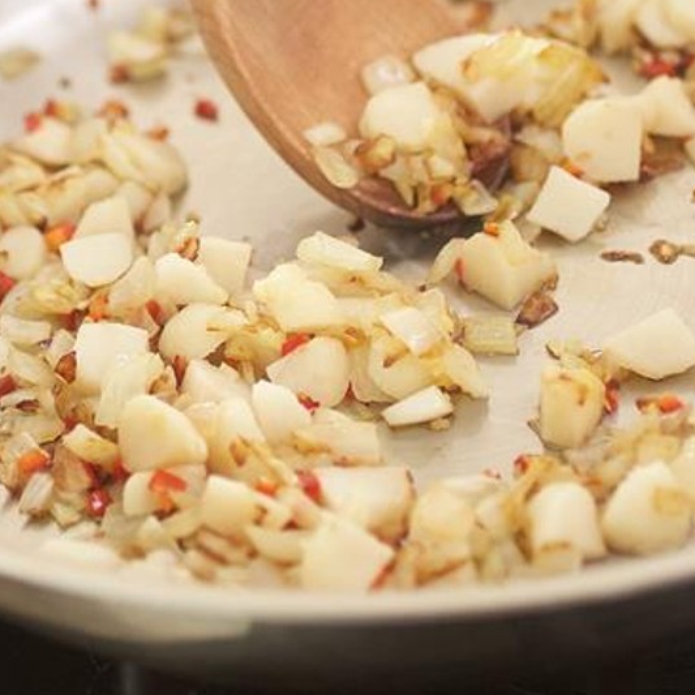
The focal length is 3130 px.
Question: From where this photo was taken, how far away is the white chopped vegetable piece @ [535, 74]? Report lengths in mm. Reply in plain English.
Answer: It's roughly 652 mm from the lens.

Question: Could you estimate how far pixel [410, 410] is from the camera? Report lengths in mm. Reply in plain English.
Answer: That's 588 mm.

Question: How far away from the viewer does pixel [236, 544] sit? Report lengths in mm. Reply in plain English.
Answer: The depth is 550 mm.

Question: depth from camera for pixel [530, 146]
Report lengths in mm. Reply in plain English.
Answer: The depth is 652 mm.

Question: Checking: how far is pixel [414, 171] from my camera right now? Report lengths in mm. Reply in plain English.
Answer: The depth is 636 mm.

